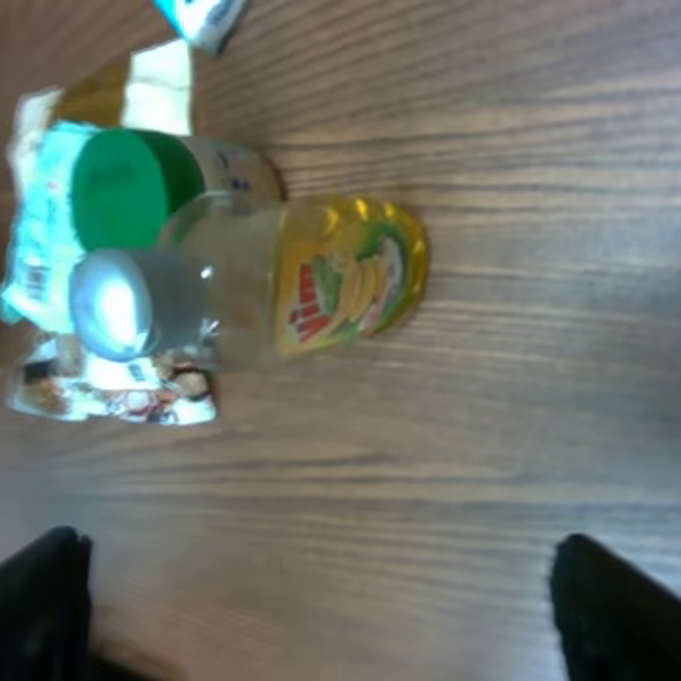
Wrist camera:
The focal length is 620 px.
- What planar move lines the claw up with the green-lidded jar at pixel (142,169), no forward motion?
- 8.3 centimetres to the left and 2.9 centimetres up should do it.
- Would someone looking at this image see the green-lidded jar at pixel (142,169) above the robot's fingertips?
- Yes.
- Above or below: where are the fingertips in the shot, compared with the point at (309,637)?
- The fingertips appear above the point at (309,637) in the shot.
